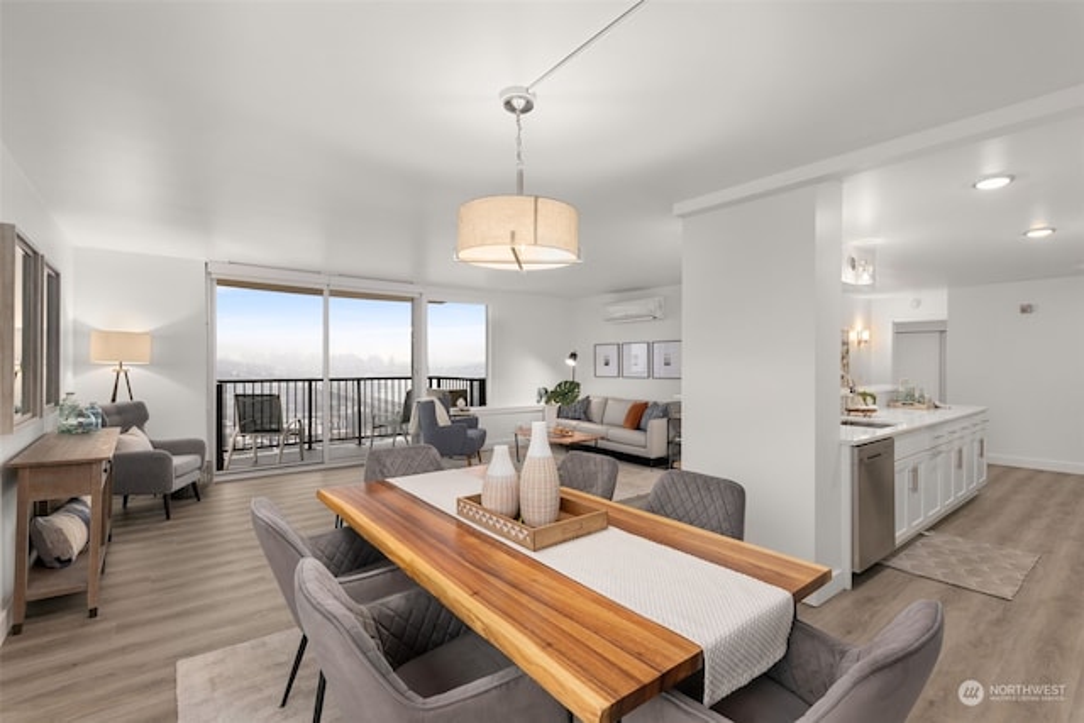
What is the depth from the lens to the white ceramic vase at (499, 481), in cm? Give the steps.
Opposite edges: (500, 444), (500, 515)
Real span across the view ≈ 26.0 cm
Span in the image = 515 − 444 = 71 px
Focal length ≈ 510 px
Depth = focal length × real span / span in the image = 510 × 26.0 / 71 = 186.8 cm
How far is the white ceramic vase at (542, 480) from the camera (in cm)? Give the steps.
Opposite edges: (539, 421), (539, 527)
Real span across the view ≈ 36.2 cm
Span in the image = 527 − 421 = 106 px
Depth = focal length × real span / span in the image = 510 × 36.2 / 106 = 174.2 cm
